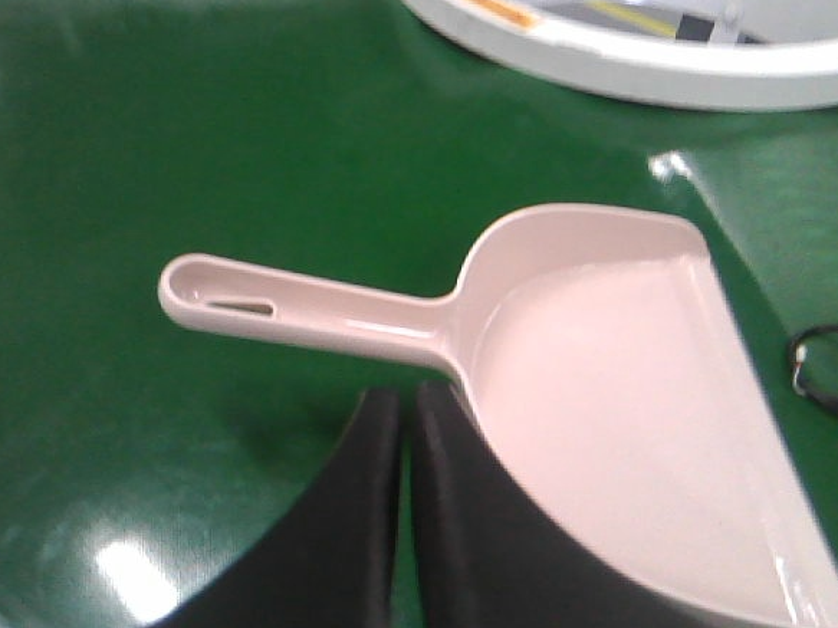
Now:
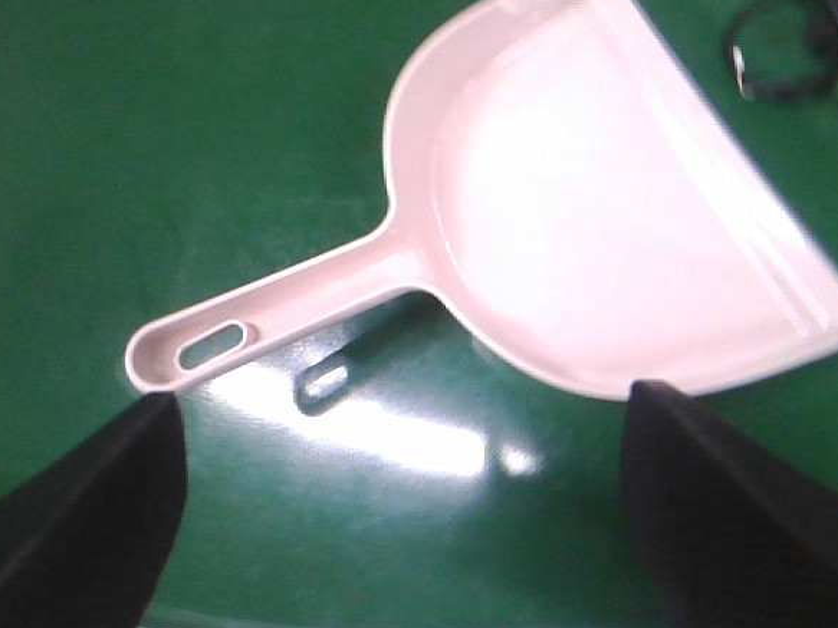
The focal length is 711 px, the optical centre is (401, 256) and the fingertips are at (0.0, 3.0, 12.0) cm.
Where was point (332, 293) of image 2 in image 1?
[360, 327]
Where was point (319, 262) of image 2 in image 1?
[368, 296]
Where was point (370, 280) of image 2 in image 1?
[400, 336]
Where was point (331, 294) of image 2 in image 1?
[359, 327]
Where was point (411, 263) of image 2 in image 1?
[442, 344]
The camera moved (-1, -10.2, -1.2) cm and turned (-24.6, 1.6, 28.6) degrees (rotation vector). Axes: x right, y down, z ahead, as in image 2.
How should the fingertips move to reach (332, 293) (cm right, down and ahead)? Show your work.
Same point in image 1: (360, 327)
Lens distortion: small
Without the rotation = (360, 327) rotated by (24.6, -1.6, -28.6) degrees = (301, 43)
Parallax in y = 43 − 293 = -250 px
Pixels from centre = 43 − 256 = -213 px
Depth = (focal length × move down − pixels from centre × move ahead) / parallax = (711 × (-10.2) − (-213) × (-1.2)) / (-250) = (-7252.2 − 255.6) / (-250) = -7507.8 / (-250) = 30.0 cm
Right of the camera = (x − centre x) × depth / focal length = (332 − 401) × 30.0 / 711 = -2.9 cm
Down from the camera = (y − centre y) × depth / focal length = (293 − 256) × 30.0 / 711 = 1.6 cm
From the fingertips = (right, down, depth) − fingertips = (-2.9, 1.6, 30.0) − (0.0, 3.0, 12.0) = (-2.9, -1.4, 18.0) cm
If I closed now, would that point be between the fingertips? no
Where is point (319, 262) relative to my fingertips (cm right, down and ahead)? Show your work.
Same point in image 1: (368, 296)
Lens distortion: small
Without the rotation = (368, 296) rotated by (24.6, -1.6, -28.6) degrees = (291, 9)
Parallax in y = 9 − 262 = -253 px
Pixels from centre = 9 − 256 = -247 px
Depth = (focal length × move down − pixels from centre × move ahead) / parallax = (711 × (-10.2) − (-247) × (-1.2)) / (-253) = (-7252.2 − 296.4) / (-253) = -7548.6 / (-253) = 29.8 cm
Right of the camera = (x − centre x) × depth / focal length = (319 − 401) × 29.8 / 711 = -3.4 cm
Down from the camera = (y − centre y) × depth / focal length = (262 − 256) × 29.8 / 711 = 0.3 cm
From the fingertips = (right, down, depth) − fingertips = (-3.4, 0.3, 29.8) − (0.0, 3.0, 12.0) = (-3.4, -2.7, 17.8) cm
If I closed now, would that point be between the fingertips? no
